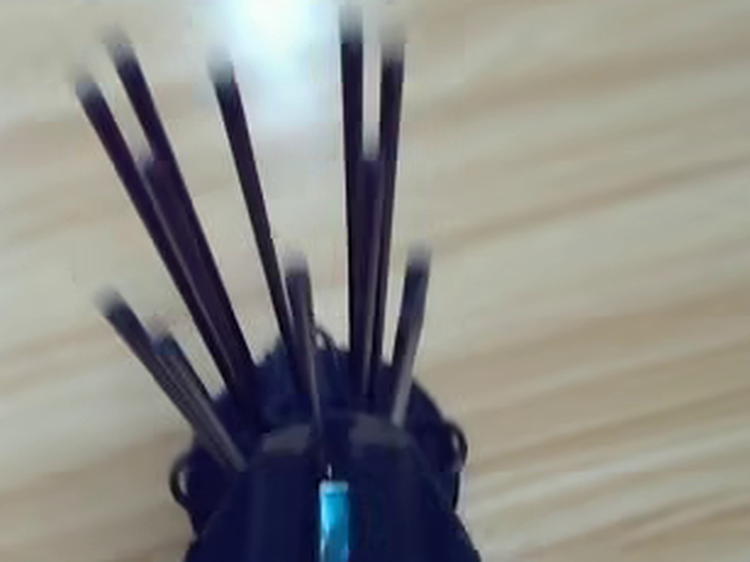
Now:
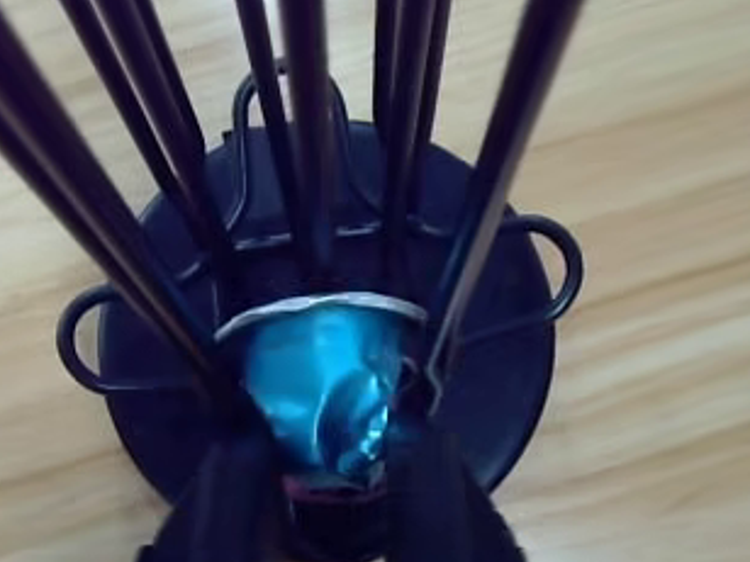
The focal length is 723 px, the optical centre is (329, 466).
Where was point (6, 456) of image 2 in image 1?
[119, 543]
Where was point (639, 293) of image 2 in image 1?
[514, 453]
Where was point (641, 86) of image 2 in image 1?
[519, 326]
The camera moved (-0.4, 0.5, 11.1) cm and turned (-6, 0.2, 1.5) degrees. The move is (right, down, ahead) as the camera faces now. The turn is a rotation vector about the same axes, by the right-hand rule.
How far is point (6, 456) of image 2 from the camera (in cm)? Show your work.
Same point in image 1: (119, 543)
Lens distortion: small
Corrected for the turn = (119, 543) rotated by (6, -0.2, -1.5) degrees = (119, 473)
Parallax in x = 119 - 6 = 113 px
Pixels from centre = 119 - 329 = -210 px
Depth = (focal length * move right - pixels from centre * move ahead) / parallax = (723 * (-0.4) - (-210) * 11.1) / 113 = (-289.2 - (-2331)) / 113 = 2041.8 / 113 = 18.1 cm
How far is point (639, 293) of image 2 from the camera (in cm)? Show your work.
Same point in image 1: (514, 453)
Lens distortion: small
Corrected for the turn = (514, 453) rotated by (6, -0.2, -1.5) degrees = (511, 372)
Parallax in x = 511 - 639 = -128 px
Pixels from centre = 511 - 329 = 182 px
Depth = (focal length * move right - pixels from centre * move ahead) / parallax = (723 * (-0.4) - 182 * 11.1) / (-128) = (-289.2 - 2020.2) / (-128) = -2309.4 / (-128) = 18.0 cm
